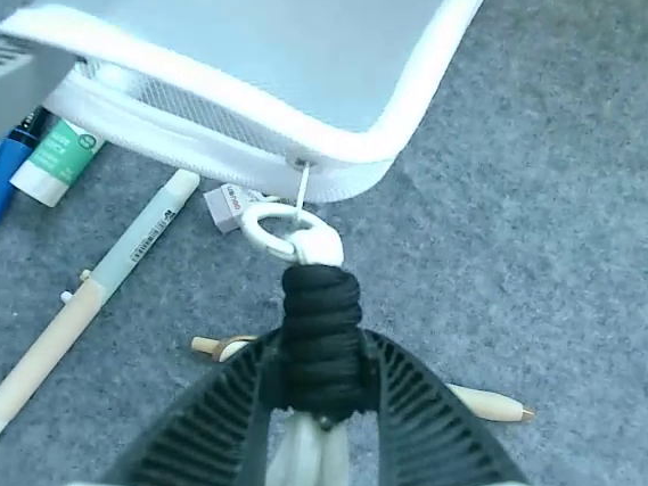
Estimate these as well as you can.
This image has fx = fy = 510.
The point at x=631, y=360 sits 21.8cm from the camera.
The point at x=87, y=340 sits 23.0cm from the camera.
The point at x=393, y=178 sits 24.1cm from the camera.
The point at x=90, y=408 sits 22.3cm from the camera.
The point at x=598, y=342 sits 22.1cm from the camera.
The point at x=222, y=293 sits 23.2cm from the camera.
